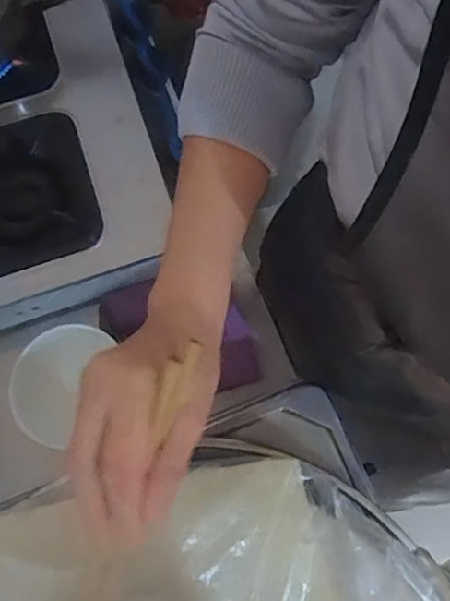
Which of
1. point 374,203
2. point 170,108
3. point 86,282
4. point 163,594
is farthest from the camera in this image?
point 170,108

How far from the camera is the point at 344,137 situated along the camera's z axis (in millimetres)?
320

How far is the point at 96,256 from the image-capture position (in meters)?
0.63

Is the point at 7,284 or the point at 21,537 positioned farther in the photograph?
the point at 7,284

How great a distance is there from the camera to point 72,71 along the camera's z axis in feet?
2.26

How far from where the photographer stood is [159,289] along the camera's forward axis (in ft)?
1.16

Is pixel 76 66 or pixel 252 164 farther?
pixel 76 66

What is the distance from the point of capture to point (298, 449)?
22.59 inches

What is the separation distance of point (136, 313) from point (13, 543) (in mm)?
315

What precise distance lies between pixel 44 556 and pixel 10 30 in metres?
0.53

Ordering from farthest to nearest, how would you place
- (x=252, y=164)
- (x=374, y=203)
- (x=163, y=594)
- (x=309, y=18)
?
1. (x=163, y=594)
2. (x=252, y=164)
3. (x=309, y=18)
4. (x=374, y=203)

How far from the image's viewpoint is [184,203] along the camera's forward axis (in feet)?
1.18

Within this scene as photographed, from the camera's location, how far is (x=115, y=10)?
69.6 centimetres

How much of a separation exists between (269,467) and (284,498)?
23 millimetres

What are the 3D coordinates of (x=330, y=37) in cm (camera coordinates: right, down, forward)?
(6.7, -16.7, 34.2)

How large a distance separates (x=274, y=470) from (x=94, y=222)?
0.34 meters

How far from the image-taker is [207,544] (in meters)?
0.43

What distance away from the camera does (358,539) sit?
1.408 ft

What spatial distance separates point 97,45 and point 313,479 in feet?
1.87

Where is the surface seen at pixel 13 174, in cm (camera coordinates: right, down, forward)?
(-24.4, -14.6, 63.5)

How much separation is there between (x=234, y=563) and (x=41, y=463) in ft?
1.41

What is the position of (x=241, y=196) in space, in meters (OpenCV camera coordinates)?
(0.011, -0.069, 0.368)
